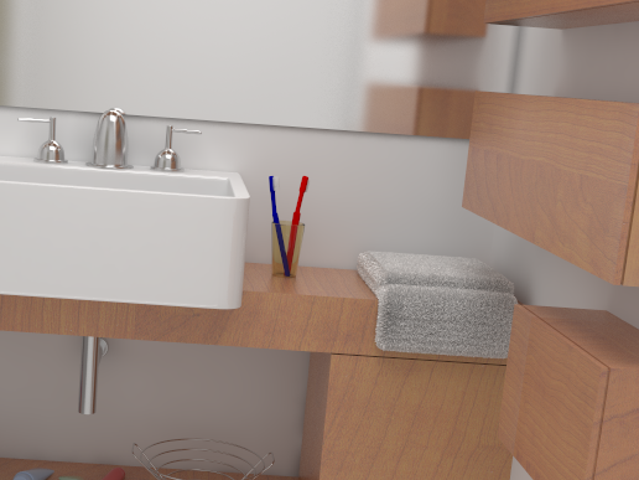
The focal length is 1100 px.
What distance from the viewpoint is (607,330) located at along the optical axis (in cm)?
182

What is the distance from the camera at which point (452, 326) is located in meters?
2.34

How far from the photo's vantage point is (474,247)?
2730 mm

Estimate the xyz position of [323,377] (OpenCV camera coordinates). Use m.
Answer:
(0.01, 0.31, 2.45)

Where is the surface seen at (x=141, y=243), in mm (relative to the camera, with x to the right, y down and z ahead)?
(-340, 7, 2087)

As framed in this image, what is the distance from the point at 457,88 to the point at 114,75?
31.8 inches

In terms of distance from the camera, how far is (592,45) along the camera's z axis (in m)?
2.18

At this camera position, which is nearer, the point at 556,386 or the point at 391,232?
the point at 556,386

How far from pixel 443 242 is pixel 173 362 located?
723mm

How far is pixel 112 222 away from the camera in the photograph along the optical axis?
2.08 meters

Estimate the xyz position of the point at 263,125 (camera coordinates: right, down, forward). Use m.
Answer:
(-0.14, -0.27, 2.63)

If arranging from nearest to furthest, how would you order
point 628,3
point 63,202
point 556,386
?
point 628,3, point 556,386, point 63,202

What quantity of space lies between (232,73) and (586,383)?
128 cm

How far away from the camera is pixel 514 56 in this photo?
105 inches

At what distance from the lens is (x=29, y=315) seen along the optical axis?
89.5 inches

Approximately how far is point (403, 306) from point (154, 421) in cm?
76

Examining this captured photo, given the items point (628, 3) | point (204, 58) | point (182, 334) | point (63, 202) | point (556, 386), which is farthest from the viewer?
point (204, 58)

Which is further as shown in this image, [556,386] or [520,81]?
[520,81]

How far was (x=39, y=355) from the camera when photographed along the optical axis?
104 inches

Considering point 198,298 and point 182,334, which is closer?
point 198,298

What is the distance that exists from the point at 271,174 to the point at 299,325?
461 mm

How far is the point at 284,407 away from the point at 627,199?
1.39m

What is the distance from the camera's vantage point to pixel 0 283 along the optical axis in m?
2.07
